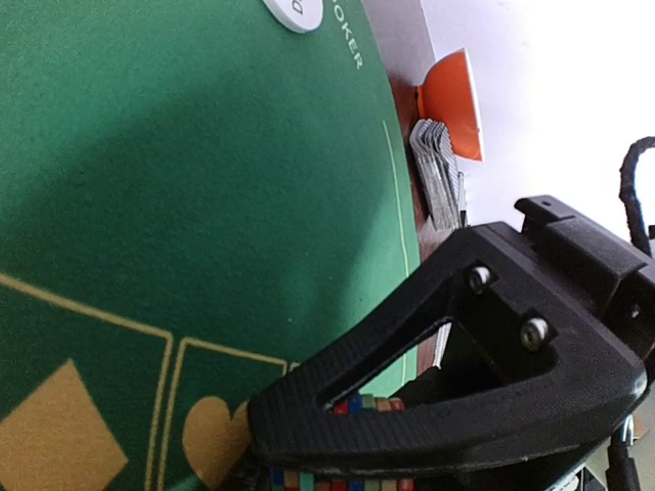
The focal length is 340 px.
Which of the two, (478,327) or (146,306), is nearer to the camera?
(146,306)

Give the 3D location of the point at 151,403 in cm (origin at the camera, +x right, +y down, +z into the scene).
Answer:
(-3.9, 3.1, 6.1)

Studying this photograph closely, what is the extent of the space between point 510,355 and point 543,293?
0.66 inches

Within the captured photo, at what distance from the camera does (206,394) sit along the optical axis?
0.075 metres

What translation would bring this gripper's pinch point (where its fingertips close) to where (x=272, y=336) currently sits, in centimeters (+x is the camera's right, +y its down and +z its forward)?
(-2.0, -2.8, 0.6)

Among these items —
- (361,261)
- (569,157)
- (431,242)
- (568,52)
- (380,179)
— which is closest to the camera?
(361,261)

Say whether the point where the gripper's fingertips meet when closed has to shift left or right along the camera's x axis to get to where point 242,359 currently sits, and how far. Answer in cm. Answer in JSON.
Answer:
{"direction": "left", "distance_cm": 2.6}

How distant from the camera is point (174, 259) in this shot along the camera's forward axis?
0.228ft

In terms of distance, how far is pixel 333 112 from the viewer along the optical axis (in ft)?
0.457

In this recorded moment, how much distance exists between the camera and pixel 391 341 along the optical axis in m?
0.079

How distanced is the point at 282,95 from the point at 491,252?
3.22 inches

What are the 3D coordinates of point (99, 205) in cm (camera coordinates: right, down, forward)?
(-4.4, -0.9, 5.3)

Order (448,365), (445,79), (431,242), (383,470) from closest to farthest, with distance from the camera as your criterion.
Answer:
(383,470)
(448,365)
(445,79)
(431,242)

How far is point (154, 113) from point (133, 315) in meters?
0.043

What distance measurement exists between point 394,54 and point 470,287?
0.764ft

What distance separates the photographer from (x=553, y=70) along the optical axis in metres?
0.447

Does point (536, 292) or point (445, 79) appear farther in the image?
point (445, 79)

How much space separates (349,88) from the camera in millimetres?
156

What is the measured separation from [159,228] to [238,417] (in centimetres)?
5.4

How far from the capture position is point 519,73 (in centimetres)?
47.3

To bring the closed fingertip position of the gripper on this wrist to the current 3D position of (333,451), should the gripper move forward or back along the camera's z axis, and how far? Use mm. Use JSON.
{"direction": "back", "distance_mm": 37}

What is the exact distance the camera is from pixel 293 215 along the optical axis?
11.1cm

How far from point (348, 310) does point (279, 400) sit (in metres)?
0.081

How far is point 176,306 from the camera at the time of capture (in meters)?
0.069

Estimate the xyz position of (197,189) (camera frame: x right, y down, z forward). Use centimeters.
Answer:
(-3.3, -1.5, 7.5)

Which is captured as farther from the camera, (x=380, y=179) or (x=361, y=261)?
(x=380, y=179)

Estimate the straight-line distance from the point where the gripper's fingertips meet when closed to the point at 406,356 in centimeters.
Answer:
14.2
